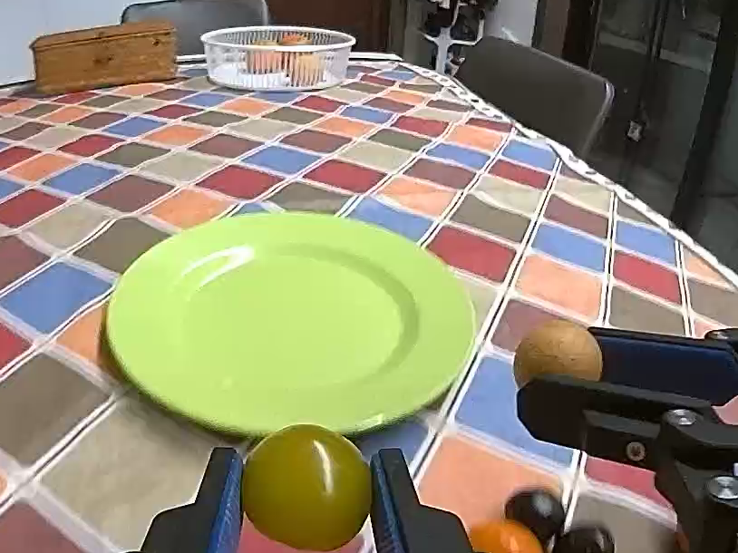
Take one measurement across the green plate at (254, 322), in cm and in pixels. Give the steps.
Actual span ≈ 21.4 cm
Opposite edges: (106, 329), (472, 318)
Apparent span = √((472 − 106)² + (329 − 318)²) = 366 px
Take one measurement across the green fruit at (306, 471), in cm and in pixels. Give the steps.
Actual span ≈ 2.6 cm
Opposite edges: (306, 425), (306, 549)
Apparent span = 549 − 425 = 124 px
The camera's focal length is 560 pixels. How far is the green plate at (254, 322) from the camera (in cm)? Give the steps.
Distance from the camera = focal length × actual span ÷ apparent span = 560 × 21.4 ÷ 366 = 32.7 cm
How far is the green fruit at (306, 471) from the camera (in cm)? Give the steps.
Distance from the camera = focal length × actual span ÷ apparent span = 560 × 2.6 ÷ 124 = 11.7 cm
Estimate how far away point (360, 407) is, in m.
0.267
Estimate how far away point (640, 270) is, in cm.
43.1
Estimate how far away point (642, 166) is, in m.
1.521
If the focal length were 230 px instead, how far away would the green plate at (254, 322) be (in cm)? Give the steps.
Distance from the camera = focal length × actual span ÷ apparent span = 230 × 21.4 ÷ 366 = 13.4 cm
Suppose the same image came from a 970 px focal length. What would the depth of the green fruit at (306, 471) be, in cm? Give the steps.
Distance from the camera = focal length × actual span ÷ apparent span = 970 × 2.6 ÷ 124 = 20.3 cm
